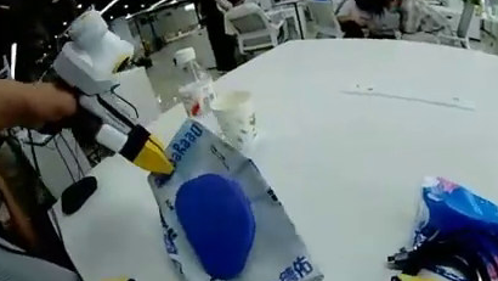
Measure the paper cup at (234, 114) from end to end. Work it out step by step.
Real size ≈ 10.0 cm
Edges: (229, 92), (243, 148)
Size in pixels = sqrt((243 - 229)^2 + (148 - 92)^2) = 58 px
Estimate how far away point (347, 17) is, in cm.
201.9
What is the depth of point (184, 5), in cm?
469.7
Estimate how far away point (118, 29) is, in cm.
450.5
